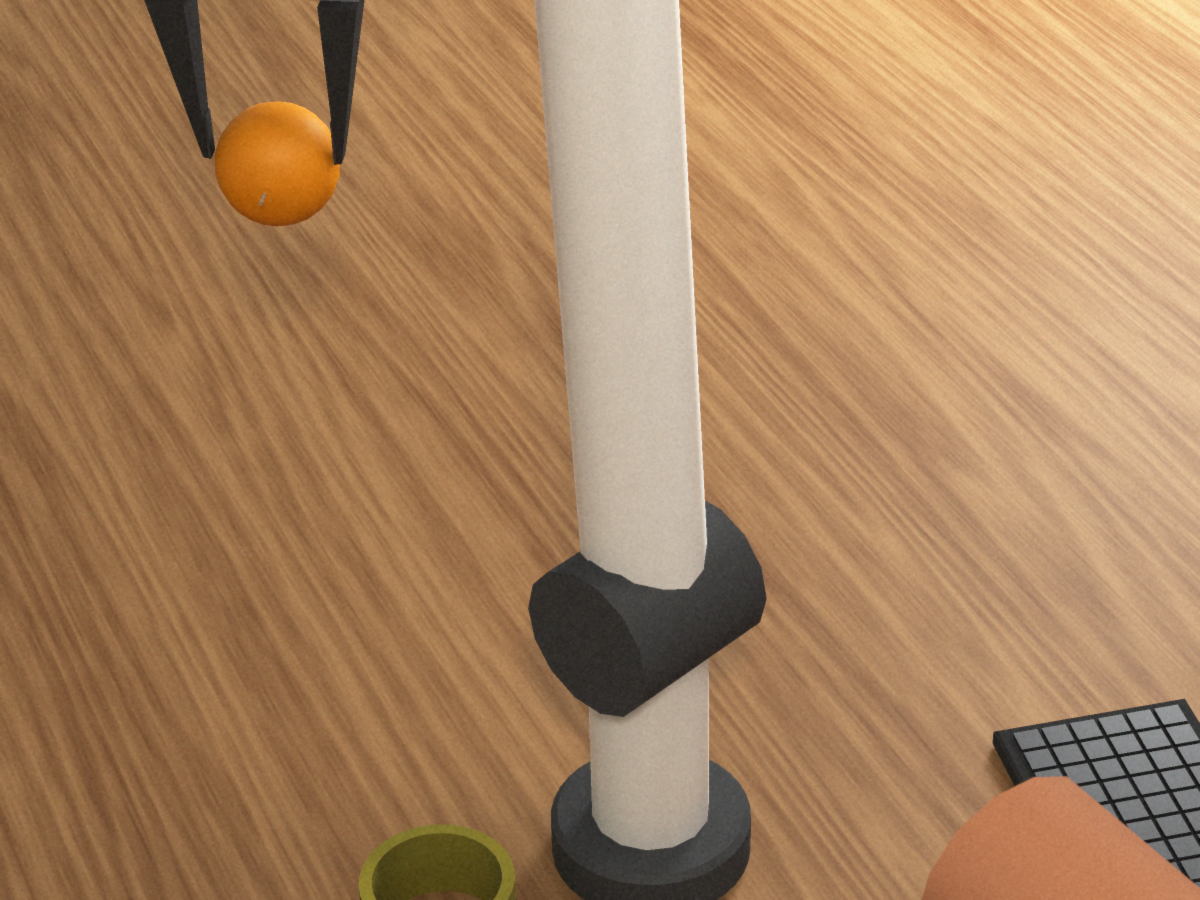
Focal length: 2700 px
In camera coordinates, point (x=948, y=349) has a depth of 2.10 meters.
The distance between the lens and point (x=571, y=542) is 1.91 meters.
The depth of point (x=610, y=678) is 1.51 meters.
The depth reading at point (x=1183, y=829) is 1.63 meters.
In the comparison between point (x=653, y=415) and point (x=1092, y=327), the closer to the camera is point (x=653, y=415).
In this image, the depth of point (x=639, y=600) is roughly 1.48 meters.
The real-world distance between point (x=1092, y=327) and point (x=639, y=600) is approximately 0.75 meters.
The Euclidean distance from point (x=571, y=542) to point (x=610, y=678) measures 0.40 meters.
